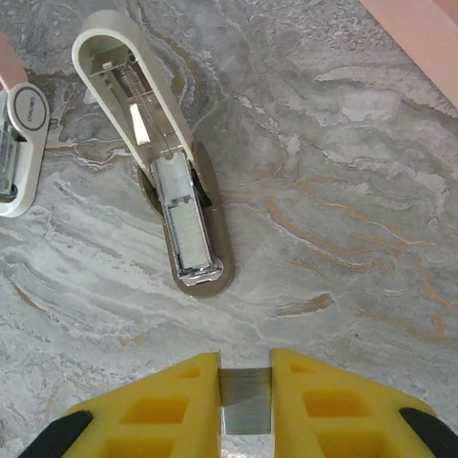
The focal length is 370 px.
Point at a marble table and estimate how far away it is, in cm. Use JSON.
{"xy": [393, 239], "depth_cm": 15.4}
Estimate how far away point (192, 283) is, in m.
0.158
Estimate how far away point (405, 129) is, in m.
0.160
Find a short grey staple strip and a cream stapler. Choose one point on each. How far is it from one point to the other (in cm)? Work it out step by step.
Short grey staple strip: at (247, 409), depth ~ 9.6 cm
Cream stapler: at (175, 182), depth ~ 15.6 cm
Gap in the image plane ~ 7.2 cm
Depth gap = 15.6 - 9.6 = 6.0 cm
Distance = sqrt(gap in the image plane**2 + depth gap**2) = sqrt(7.2**2 + 6.0**2) = 9.4 cm
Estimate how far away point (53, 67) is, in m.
0.202
